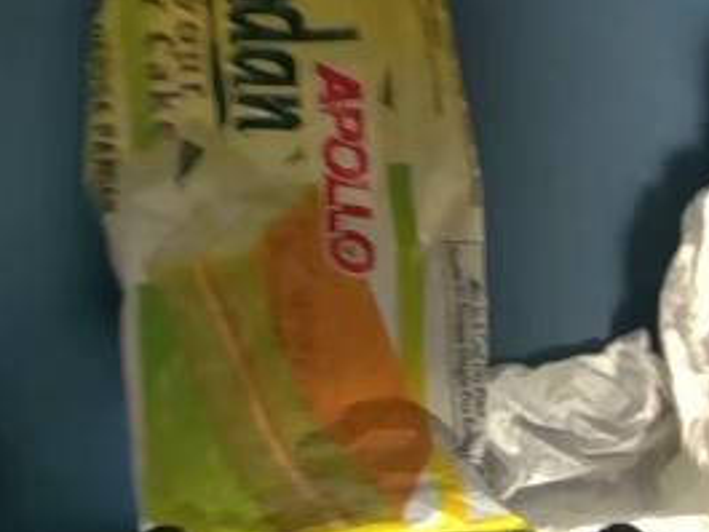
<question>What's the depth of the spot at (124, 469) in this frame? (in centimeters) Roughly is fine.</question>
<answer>13 cm</answer>
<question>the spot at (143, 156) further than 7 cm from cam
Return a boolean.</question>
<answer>True</answer>
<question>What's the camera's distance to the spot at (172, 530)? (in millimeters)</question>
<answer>88 mm</answer>
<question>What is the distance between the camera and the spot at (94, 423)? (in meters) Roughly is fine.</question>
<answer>0.13 m</answer>
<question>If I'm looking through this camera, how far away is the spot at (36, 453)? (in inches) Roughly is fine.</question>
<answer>5 in</answer>
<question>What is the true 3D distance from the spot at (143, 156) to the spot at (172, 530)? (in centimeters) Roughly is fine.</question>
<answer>5 cm</answer>
